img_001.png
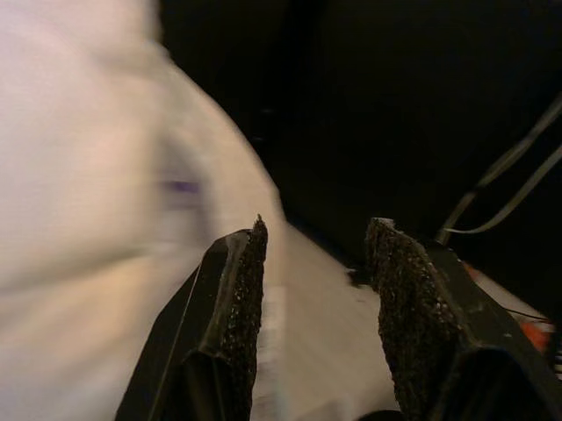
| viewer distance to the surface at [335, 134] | 85 centimeters |
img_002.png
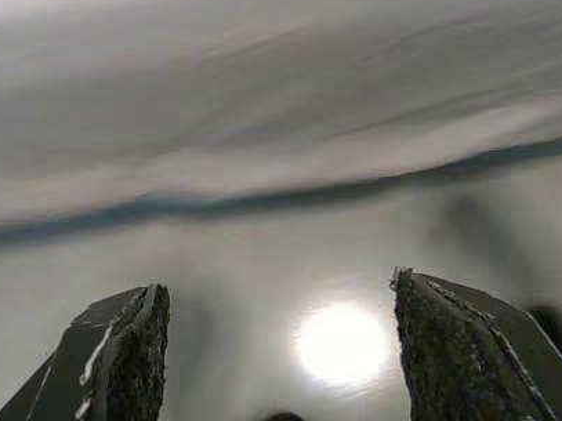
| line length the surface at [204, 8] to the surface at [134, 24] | 3 centimeters |
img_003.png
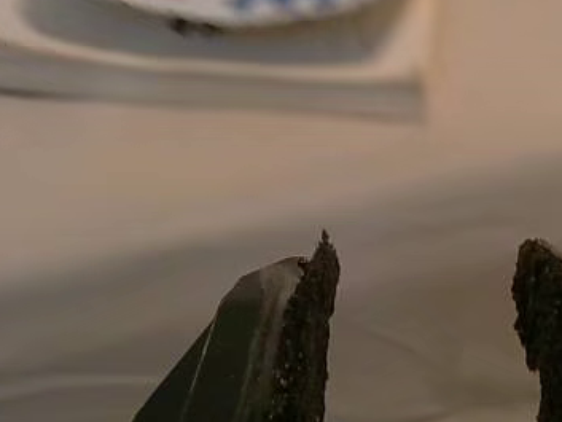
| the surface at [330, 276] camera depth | 10 centimeters |
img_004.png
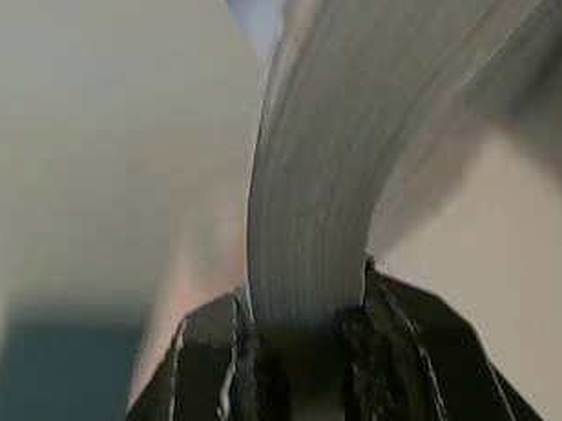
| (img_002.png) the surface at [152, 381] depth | 9 centimeters |
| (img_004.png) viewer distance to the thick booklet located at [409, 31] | 7 centimeters |
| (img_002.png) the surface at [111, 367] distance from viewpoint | 7 centimeters |
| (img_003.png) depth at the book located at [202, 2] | 26 centimeters |
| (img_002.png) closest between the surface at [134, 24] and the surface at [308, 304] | the surface at [134, 24] |
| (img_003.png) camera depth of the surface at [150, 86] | 26 centimeters |
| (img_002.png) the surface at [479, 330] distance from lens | 8 centimeters |
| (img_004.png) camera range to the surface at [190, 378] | 7 centimeters |
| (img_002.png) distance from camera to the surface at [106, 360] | 7 centimeters |
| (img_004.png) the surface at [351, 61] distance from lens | 7 centimeters |
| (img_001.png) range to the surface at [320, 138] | 87 centimeters |
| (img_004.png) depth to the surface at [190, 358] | 7 centimeters |
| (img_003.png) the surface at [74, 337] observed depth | 24 centimeters |
